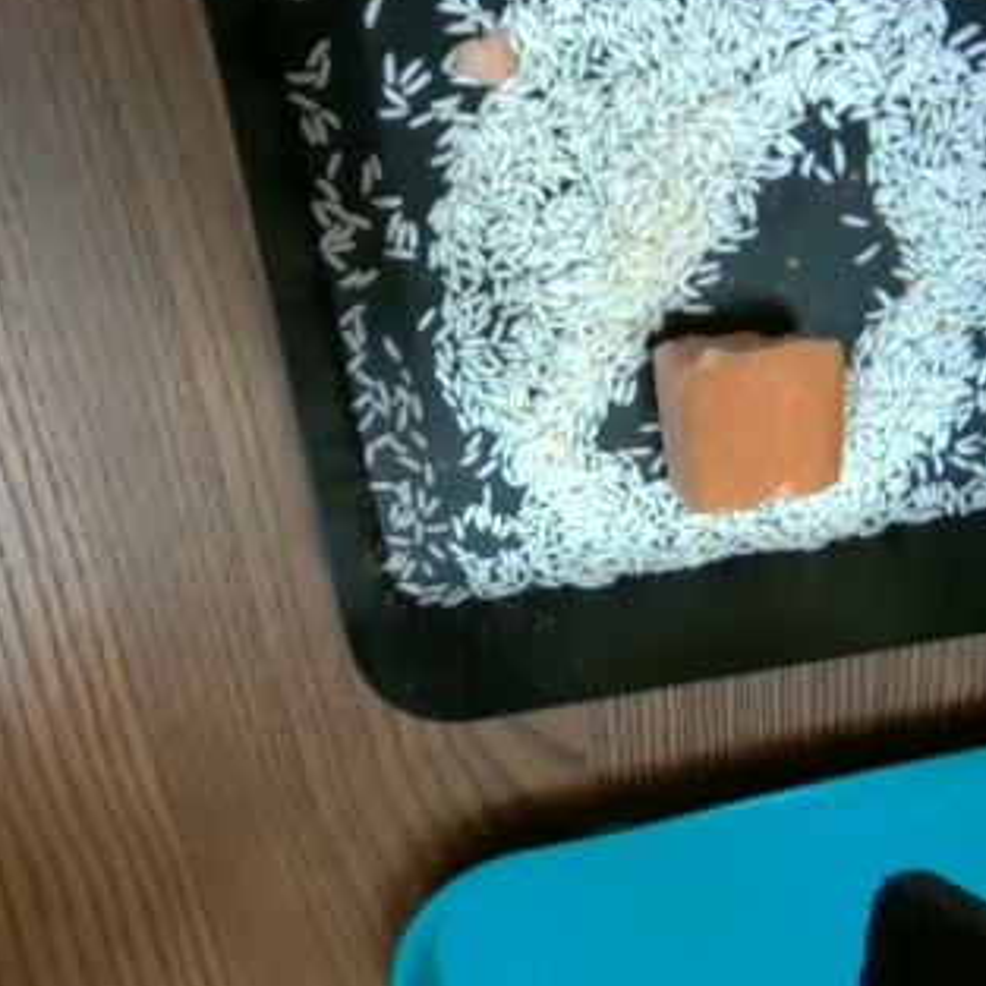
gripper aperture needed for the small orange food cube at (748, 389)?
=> I'd say 3.9 centimetres.
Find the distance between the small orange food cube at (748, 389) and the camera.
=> Its depth is about 22.2 centimetres.
